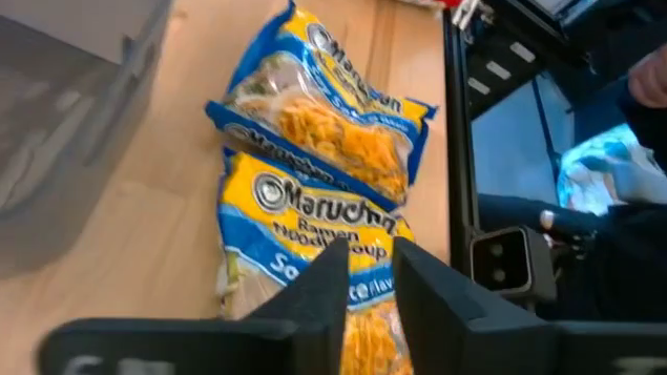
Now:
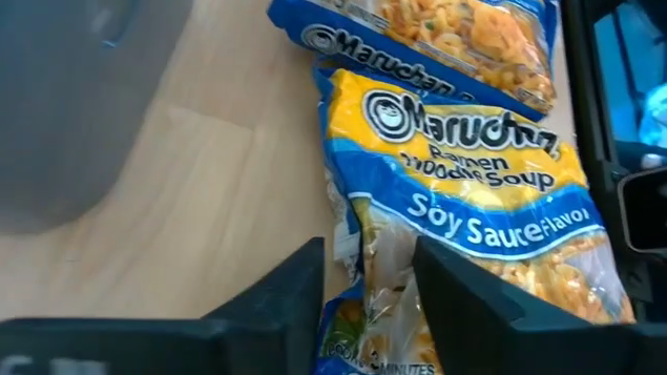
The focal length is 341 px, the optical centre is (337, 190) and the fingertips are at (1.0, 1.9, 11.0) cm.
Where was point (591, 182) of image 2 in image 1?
[456, 241]
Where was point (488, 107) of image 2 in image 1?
[351, 194]
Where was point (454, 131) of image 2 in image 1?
[322, 209]
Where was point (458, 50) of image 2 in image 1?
[333, 154]
